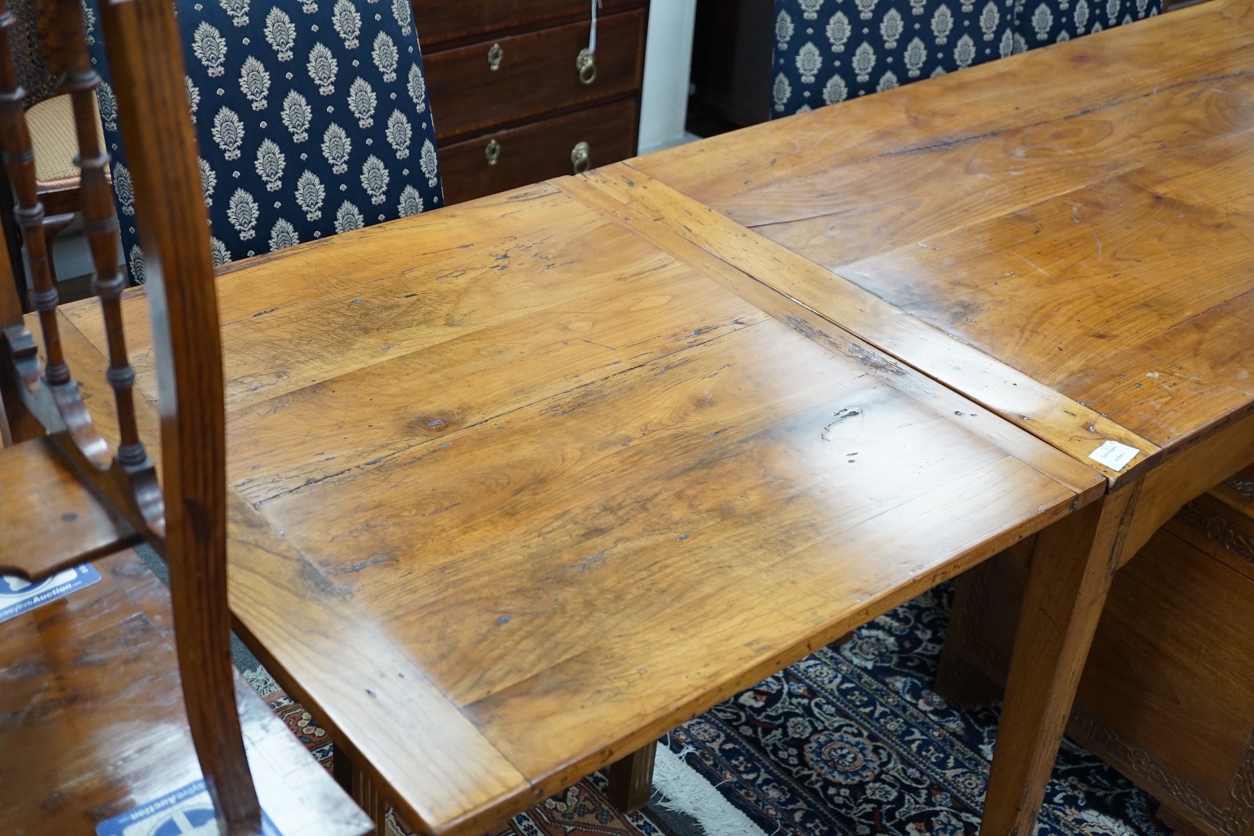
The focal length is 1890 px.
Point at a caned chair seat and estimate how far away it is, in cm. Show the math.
Pixel: (54, 144)
Opposite edges: (52, 98), (58, 191)
Span in the image = √((58 - 52)² + (191 - 98)²) = 93 px
True span ≈ 21.1 cm
Depth = focal length · true span / span in the image = 1890 · 21.1 / 93 = 428.8 cm
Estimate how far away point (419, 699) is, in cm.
255.5
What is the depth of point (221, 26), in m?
3.378
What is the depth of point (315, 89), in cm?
350.1
